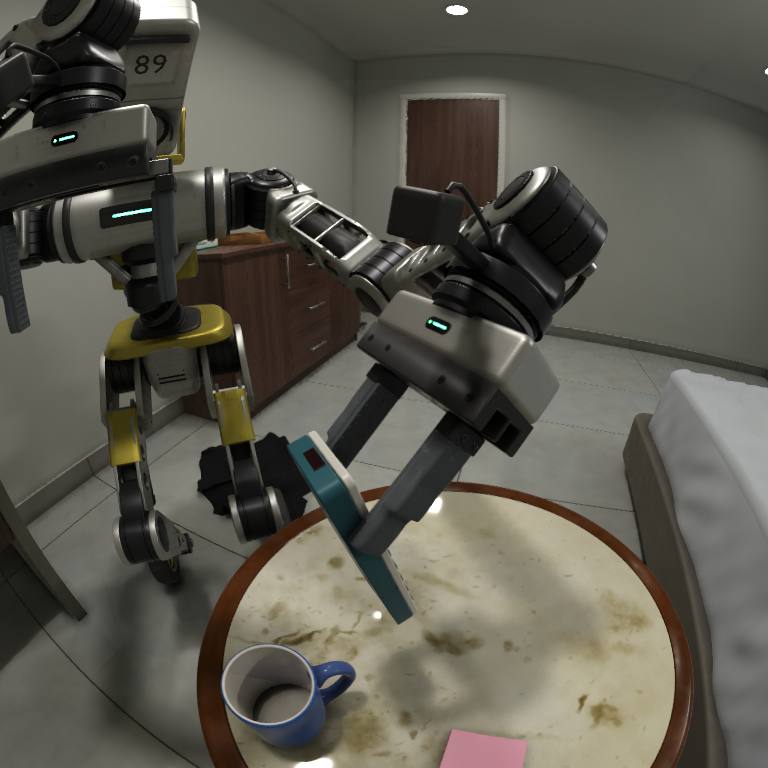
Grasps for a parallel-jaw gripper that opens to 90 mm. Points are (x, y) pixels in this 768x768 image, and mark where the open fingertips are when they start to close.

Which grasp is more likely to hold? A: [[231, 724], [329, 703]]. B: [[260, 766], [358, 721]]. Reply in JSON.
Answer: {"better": "A", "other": "slips"}

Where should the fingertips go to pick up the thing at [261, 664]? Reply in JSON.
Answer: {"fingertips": [[249, 733], [326, 694]]}

